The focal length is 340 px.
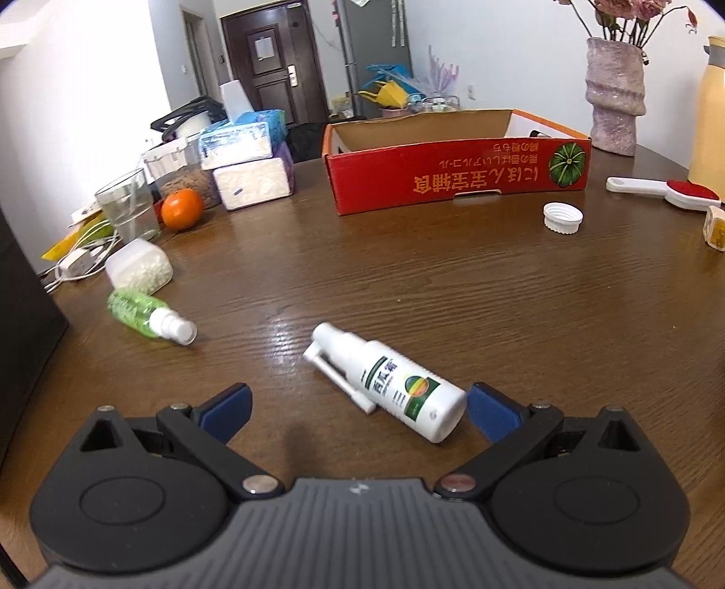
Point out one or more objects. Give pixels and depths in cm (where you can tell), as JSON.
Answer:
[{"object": "red cardboard box", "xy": [453, 168], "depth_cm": 33.4}, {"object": "green spray bottle", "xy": [145, 317], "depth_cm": 23.4}, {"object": "clear pellet container", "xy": [141, 267]}, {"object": "white spray bottle", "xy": [399, 385], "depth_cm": 15.0}, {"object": "glass", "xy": [129, 209]}]

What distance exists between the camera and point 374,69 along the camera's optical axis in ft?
7.21

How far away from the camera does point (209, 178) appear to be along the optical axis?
45.2 cm

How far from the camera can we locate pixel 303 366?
0.678ft

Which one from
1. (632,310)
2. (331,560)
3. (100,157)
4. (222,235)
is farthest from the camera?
(100,157)

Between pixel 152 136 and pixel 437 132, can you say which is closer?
pixel 437 132

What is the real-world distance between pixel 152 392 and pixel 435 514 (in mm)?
226

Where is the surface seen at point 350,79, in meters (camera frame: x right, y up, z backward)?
(-0.094, 1.940, -2.496)

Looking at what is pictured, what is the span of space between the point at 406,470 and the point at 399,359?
55 mm

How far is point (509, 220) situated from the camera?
31.0 cm

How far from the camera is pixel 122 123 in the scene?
1906mm

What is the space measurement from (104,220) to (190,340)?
17.38 inches

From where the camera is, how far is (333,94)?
12.835 feet

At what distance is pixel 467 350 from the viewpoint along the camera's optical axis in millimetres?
196

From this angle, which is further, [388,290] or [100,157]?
[100,157]

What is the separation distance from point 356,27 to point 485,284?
3006mm

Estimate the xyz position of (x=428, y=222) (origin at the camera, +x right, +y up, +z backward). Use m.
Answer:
(0.067, 0.079, -0.324)

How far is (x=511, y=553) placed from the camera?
0.04m
